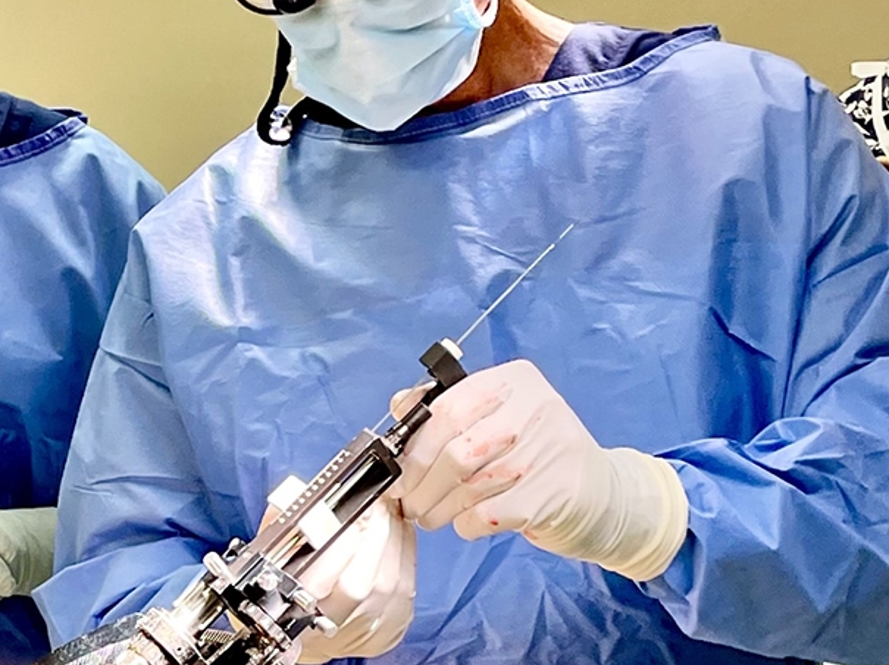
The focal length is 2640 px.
[request] So how far away from us is the blue surgical mask seen at [390, 43] in this picture? No need to be exact.
[reply] 1.6 m.
